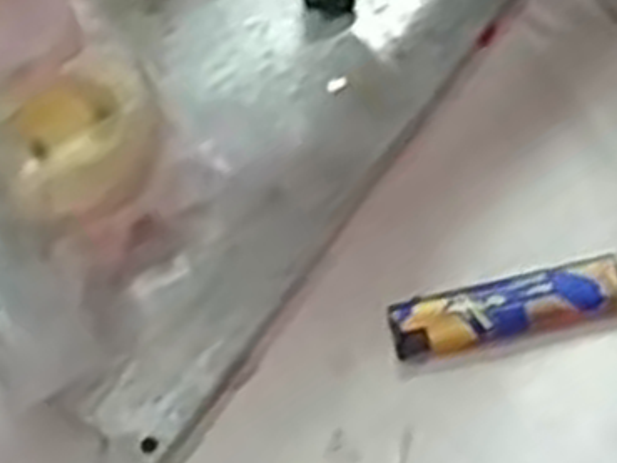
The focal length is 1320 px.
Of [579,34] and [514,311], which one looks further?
[579,34]

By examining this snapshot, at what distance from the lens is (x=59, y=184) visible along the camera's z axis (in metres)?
0.43

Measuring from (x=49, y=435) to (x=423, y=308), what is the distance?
0.13 metres

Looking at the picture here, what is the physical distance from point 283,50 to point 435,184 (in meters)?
0.07

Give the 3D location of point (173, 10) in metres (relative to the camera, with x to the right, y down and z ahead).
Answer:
(-0.049, -0.081, 0.497)

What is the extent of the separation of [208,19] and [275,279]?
0.340 ft

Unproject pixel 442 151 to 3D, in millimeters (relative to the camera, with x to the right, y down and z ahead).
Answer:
(48, -29, 474)

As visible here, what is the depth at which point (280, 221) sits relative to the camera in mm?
462

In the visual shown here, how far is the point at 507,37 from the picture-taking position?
489 millimetres

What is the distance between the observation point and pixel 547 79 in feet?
1.58

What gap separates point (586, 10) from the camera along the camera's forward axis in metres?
0.49

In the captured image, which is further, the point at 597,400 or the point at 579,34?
the point at 579,34

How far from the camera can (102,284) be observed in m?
0.45

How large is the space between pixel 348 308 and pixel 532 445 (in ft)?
0.26

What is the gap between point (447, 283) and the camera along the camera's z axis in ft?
1.49

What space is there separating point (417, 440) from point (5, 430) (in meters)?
0.13

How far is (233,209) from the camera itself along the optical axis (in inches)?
18.15

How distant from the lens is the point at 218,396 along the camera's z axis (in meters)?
0.45

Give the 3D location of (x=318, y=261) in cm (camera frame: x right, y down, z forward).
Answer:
(0.4, 1.0, 46.0)

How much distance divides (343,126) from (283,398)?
100 mm
